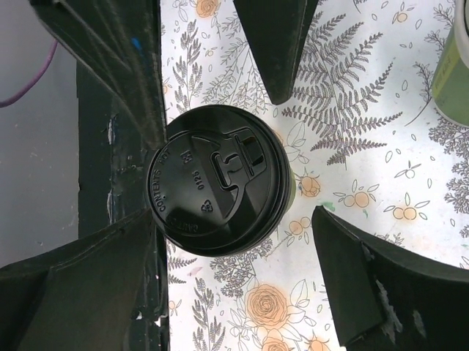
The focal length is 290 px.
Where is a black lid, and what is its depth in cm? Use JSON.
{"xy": [218, 183], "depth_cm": 15.7}
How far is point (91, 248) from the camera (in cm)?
9.2
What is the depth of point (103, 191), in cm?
34.9
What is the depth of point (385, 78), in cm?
24.0
